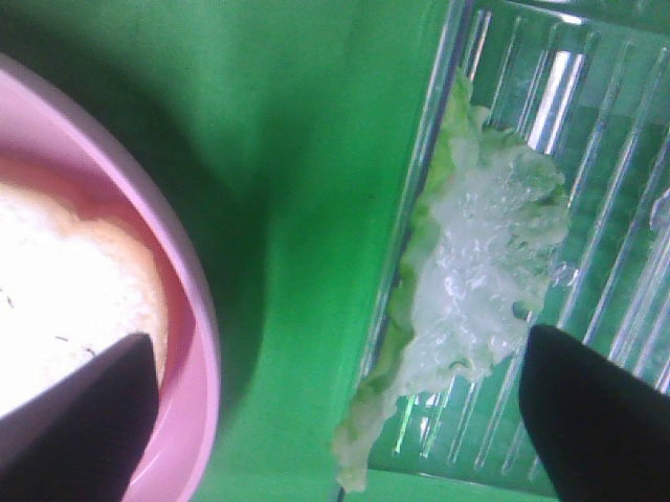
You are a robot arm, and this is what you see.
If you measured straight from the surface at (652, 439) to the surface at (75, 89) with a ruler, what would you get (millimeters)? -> 165 mm
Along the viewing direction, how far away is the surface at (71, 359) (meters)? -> 0.159 m
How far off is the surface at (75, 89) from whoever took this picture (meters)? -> 0.158 m
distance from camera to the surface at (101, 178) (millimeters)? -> 145 mm
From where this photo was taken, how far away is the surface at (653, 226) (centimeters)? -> 17.2 cm
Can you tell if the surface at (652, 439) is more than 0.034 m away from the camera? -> yes
